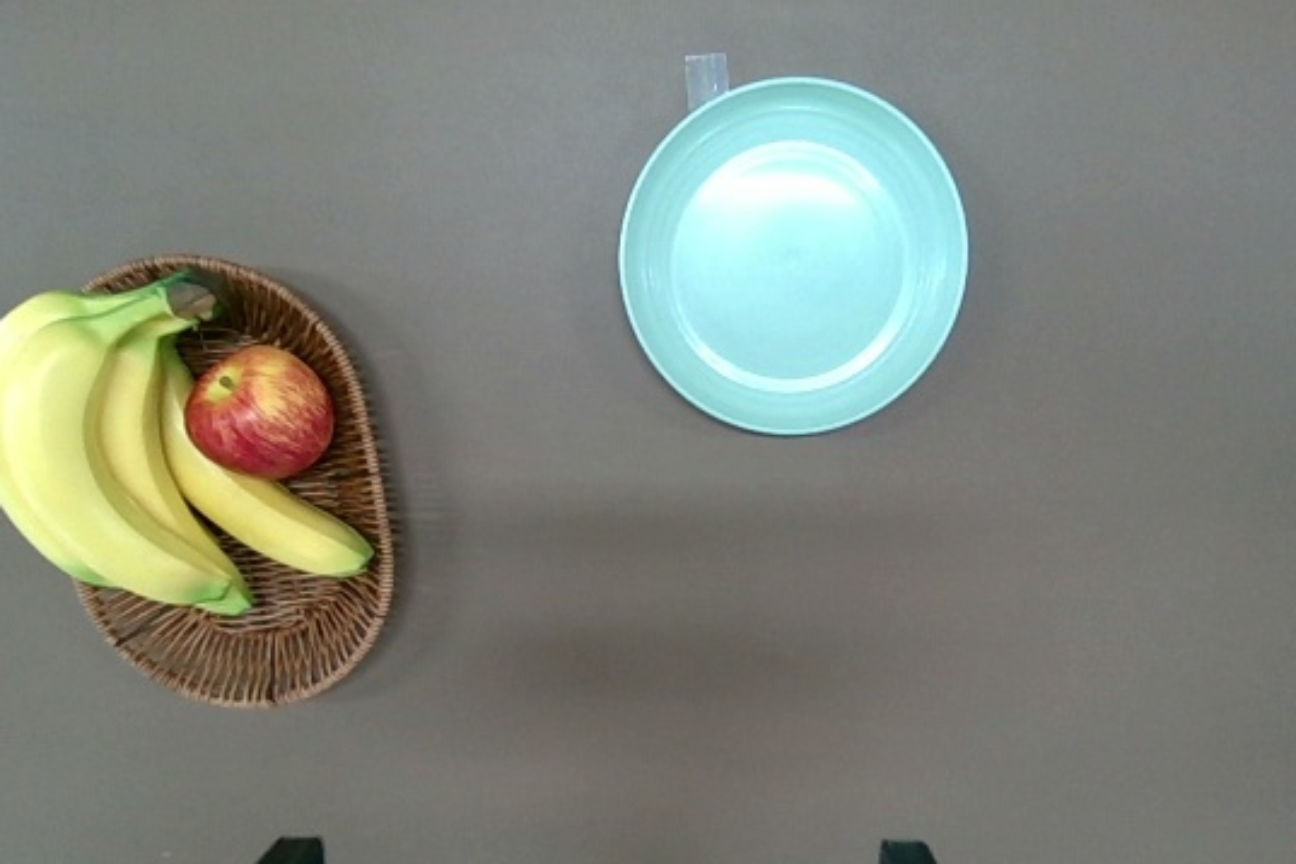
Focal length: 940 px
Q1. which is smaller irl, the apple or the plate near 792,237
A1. The apple

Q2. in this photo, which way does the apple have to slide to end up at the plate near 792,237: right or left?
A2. Right

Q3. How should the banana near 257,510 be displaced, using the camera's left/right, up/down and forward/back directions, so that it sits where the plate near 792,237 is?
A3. Right 0.311 m; up 0.159 m; forward 0.004 m

